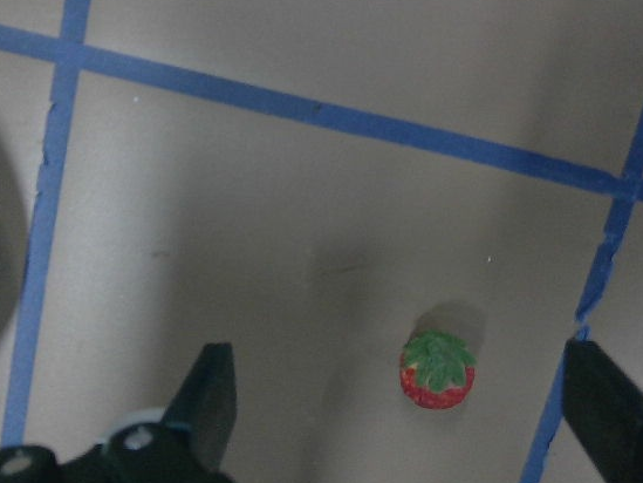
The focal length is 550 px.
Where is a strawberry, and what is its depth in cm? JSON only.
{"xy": [437, 373], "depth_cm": 21.6}
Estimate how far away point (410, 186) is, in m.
0.233
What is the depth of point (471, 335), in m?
0.247
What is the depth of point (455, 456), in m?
0.258
